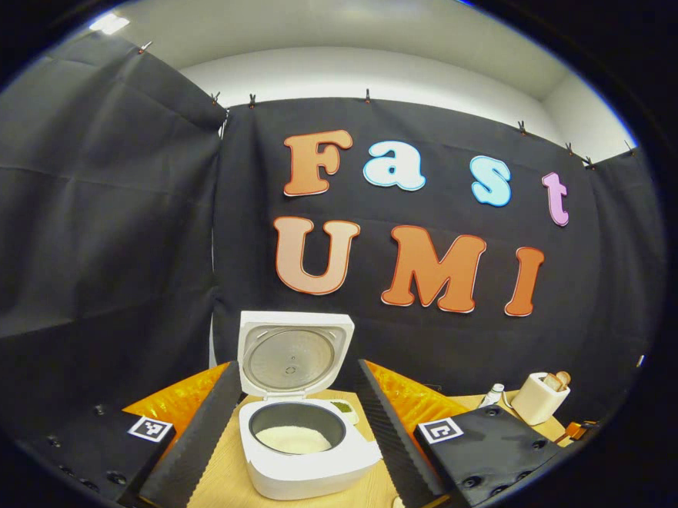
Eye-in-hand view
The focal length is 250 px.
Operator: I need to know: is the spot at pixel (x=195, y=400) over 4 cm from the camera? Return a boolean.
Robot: true
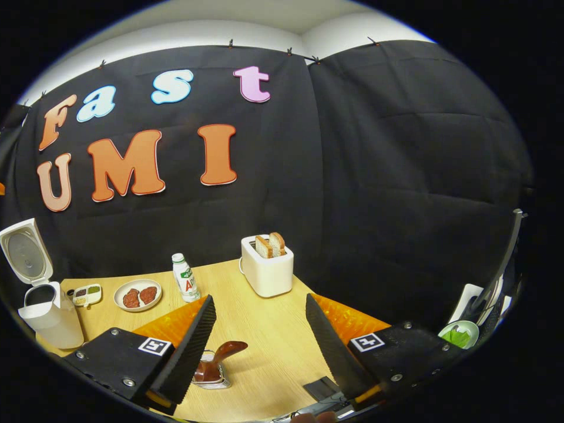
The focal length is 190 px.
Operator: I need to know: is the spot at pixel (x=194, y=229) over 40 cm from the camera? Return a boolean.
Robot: true
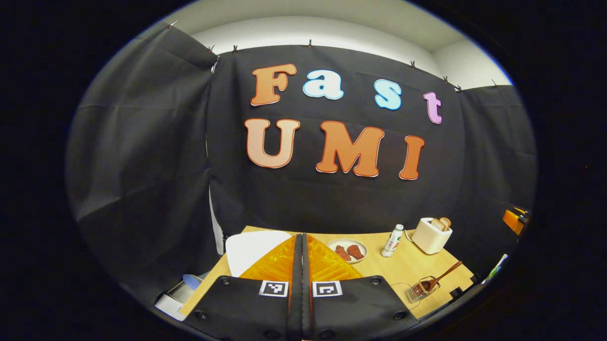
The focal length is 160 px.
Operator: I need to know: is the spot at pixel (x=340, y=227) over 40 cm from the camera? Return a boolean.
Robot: true
